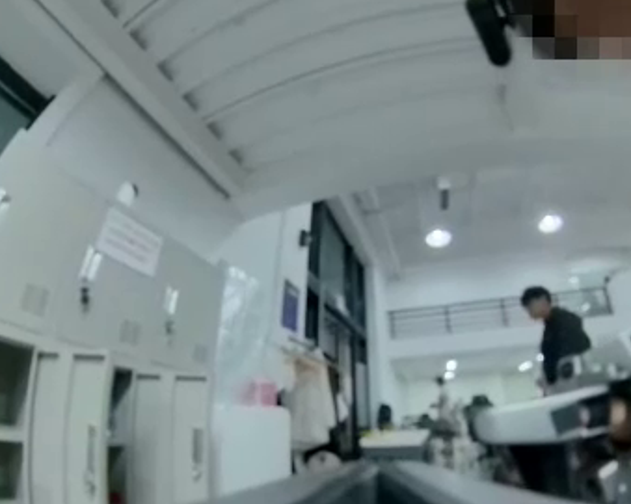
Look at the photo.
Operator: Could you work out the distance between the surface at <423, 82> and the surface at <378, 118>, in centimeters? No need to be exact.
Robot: about 32 centimeters
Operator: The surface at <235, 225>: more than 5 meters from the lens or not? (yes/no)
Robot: no
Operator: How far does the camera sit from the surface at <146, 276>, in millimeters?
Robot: about 864 millimeters
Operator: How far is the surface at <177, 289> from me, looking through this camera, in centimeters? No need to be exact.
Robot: about 97 centimeters
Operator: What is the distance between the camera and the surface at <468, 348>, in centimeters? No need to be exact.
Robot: about 538 centimeters
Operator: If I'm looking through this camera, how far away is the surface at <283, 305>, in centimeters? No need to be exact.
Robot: about 246 centimeters
